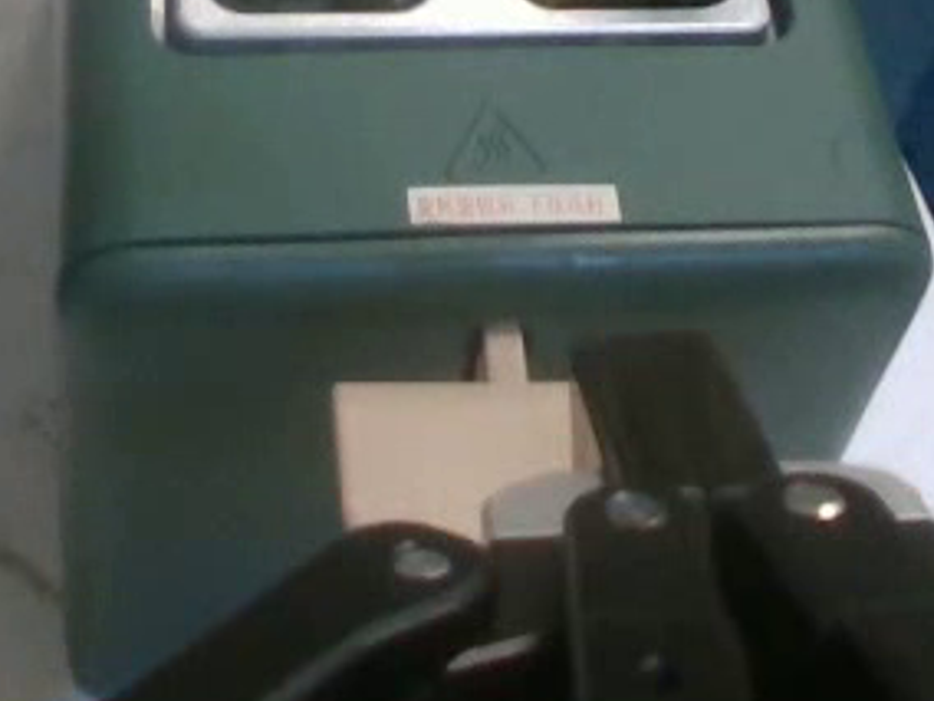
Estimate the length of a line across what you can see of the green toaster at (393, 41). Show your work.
True span: about 12.3 cm
Edges: (67, 41), (856, 41)
Span in pixels = 856 - 67 = 789 px
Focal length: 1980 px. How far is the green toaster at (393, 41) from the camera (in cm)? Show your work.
Depth = focal length * true span / span in pixels = 1980 * 12.3 / 789 = 30.9 cm
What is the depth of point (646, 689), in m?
0.11
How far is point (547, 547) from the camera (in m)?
0.14
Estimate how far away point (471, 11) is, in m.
0.31
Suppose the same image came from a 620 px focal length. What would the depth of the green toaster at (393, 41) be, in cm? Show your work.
Depth = focal length * true span / span in pixels = 620 * 12.3 / 789 = 9.7 cm
